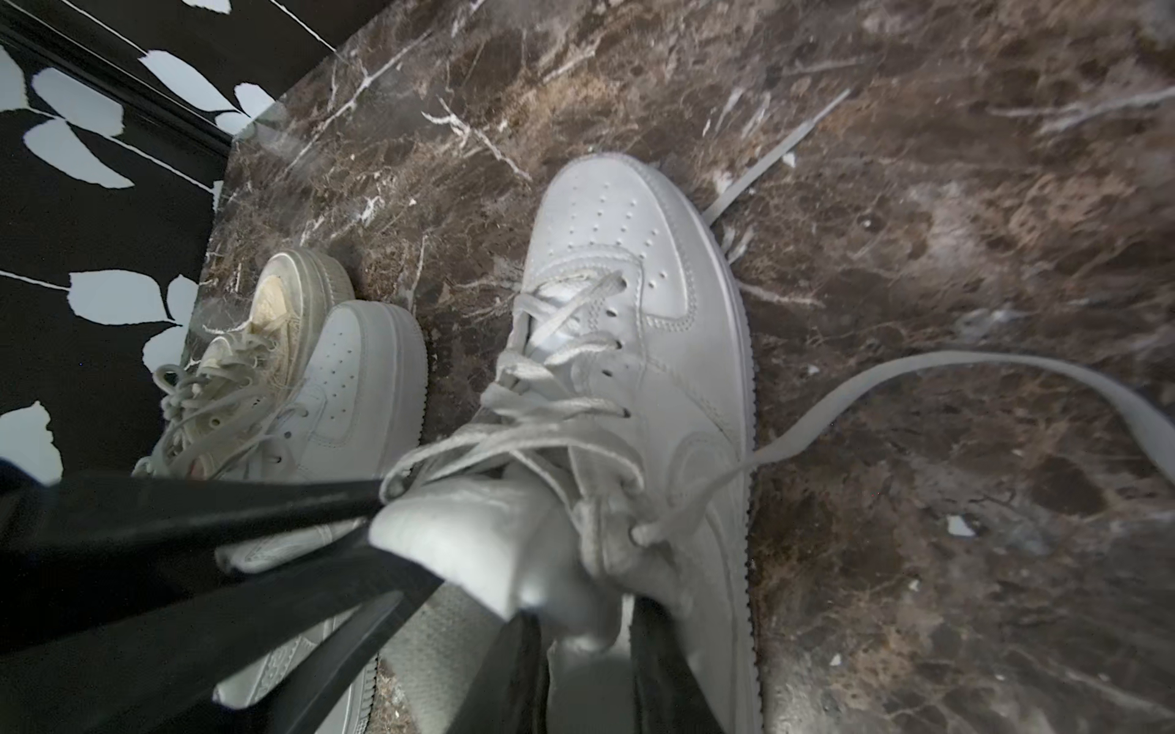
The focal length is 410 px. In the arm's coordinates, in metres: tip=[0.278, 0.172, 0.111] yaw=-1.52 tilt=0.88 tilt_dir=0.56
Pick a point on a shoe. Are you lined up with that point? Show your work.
Shoe: pixel (251, 368)
Spot straight below the gripper: (584, 612)
Offset right in the picture ≈ -0.308 m
Offset up in the picture ≈ 0.109 m
Picture right, in the arm's axes = (cos(yaw), sin(yaw)) = (cos(-1.52), sin(-1.52)) = (0.051, -0.999)
Picture up, in the arm's axes = (-sin(yaw), cos(yaw)) = (0.999, 0.051)
Move = offset right * picture right + offset up * picture up = -0.308 * (0.051, -0.999) + 0.109 * (0.999, 0.051) = (0.093, 0.313) m
Goal = tip + move = (0.278, 0.172) + (0.093, 0.313) = (0.371, 0.485) m
Distance to move = sqrt(0.093^2 + 0.313^2) = 0.327 m
Lined up (within 0.02 m)? 0.327 >= 0.02, so no
